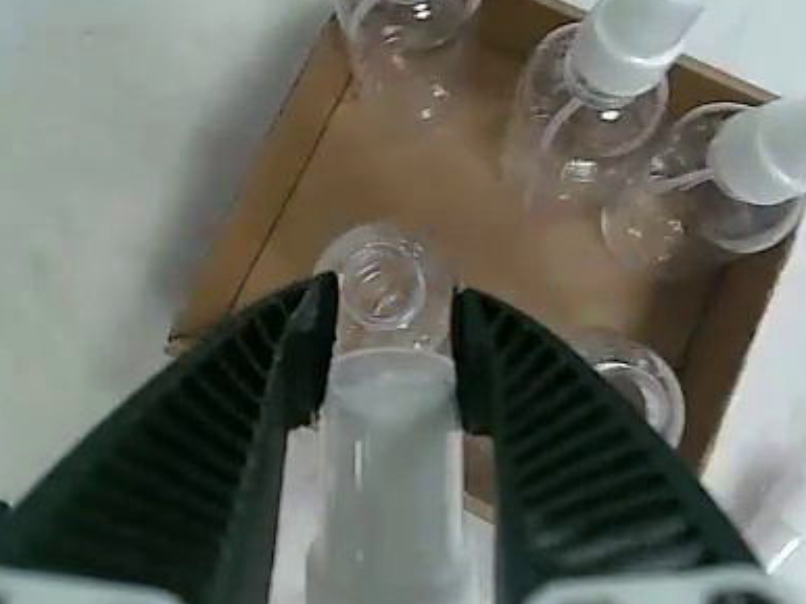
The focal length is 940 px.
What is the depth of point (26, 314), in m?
0.351
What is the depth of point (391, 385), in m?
0.136
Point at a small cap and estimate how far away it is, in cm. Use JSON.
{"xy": [769, 157], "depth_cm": 22.9}
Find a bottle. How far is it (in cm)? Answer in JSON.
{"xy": [591, 95], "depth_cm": 24.7}
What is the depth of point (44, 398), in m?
0.343
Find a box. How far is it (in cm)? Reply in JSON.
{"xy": [326, 174], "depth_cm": 36.0}
